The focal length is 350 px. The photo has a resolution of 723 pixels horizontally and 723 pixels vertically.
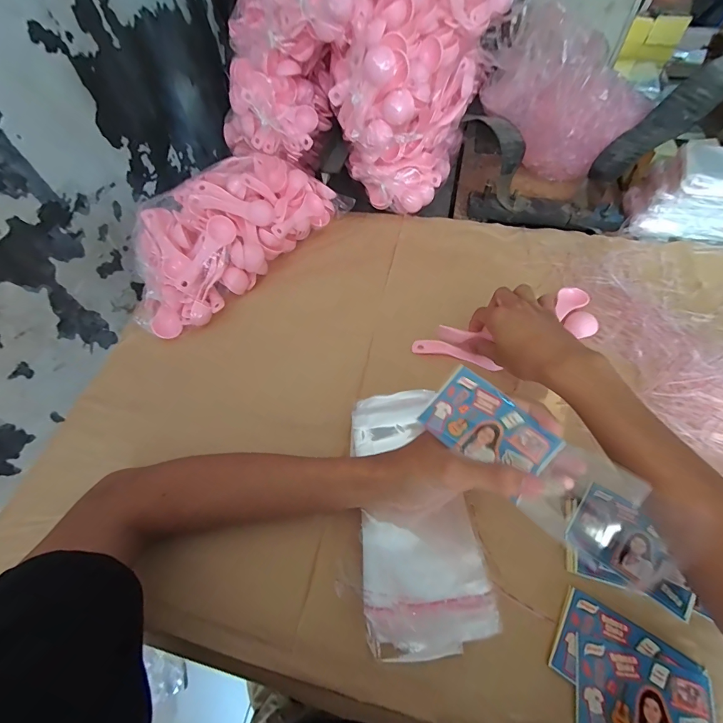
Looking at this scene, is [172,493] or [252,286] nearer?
[172,493]

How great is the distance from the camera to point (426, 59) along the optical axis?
1.503 feet

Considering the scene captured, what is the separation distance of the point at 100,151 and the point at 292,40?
2.331 ft

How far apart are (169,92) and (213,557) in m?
1.304

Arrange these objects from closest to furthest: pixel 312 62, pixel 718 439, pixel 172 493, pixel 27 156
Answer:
1. pixel 172 493
2. pixel 718 439
3. pixel 312 62
4. pixel 27 156

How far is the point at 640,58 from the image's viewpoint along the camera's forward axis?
74.3cm

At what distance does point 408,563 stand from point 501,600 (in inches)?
3.30

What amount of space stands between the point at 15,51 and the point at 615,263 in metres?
1.174

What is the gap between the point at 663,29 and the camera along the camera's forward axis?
0.713 m

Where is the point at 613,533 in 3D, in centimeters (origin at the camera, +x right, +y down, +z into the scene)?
(21.5, 14.7, 30.0)

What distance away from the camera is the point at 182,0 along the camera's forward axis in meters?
1.056

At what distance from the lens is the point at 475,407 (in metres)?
0.276

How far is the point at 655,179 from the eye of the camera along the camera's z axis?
0.545 meters

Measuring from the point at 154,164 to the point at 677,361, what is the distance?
50.95 inches

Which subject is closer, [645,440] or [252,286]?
[645,440]

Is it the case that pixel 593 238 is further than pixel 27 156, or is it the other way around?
pixel 27 156

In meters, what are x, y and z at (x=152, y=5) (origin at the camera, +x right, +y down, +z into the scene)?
(-0.576, -0.980, 0.969)

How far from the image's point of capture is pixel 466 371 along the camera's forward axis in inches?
11.12

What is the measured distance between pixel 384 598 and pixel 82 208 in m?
1.074

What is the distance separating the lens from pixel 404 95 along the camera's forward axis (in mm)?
443

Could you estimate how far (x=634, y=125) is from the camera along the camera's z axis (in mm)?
552

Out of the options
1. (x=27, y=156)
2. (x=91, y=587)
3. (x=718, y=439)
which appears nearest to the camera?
(x=718, y=439)

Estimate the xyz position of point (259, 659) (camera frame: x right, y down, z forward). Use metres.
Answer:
(-0.089, 0.262, 0.309)
